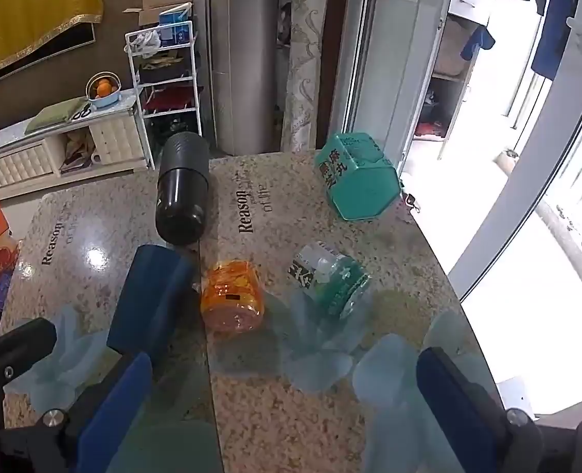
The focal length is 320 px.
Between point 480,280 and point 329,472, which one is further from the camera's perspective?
point 480,280

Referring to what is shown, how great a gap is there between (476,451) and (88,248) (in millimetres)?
476

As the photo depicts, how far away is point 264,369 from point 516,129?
8.621ft

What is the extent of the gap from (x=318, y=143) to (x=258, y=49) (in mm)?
606

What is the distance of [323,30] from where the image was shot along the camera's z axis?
4.050 ft

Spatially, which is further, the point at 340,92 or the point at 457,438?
the point at 340,92

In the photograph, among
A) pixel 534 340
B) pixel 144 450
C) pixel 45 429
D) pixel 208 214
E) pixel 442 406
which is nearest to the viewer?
pixel 45 429

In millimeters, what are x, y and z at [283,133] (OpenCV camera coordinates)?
(-40, -551, 1627)

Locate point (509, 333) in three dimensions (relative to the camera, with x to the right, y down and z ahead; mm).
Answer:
(1042, 437, 1180)

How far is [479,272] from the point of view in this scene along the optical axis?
2.373 feet

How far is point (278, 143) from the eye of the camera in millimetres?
1788

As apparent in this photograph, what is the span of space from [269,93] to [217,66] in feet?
1.036

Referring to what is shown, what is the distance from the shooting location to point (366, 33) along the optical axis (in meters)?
1.228

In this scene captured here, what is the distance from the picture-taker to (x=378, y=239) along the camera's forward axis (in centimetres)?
43.4

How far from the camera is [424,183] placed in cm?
179.8

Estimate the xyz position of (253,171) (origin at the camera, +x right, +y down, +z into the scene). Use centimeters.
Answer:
(-6.1, -10.9, 51.8)

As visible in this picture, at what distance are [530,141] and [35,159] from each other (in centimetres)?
214.1

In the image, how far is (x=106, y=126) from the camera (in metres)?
1.395

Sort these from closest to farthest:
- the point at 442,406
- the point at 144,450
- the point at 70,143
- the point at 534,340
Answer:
the point at 442,406 → the point at 144,450 → the point at 534,340 → the point at 70,143

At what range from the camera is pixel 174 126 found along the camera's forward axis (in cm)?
164.3

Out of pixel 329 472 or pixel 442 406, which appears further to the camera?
pixel 329 472

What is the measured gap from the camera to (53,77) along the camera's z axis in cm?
136.4

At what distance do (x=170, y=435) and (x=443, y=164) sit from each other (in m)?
2.234
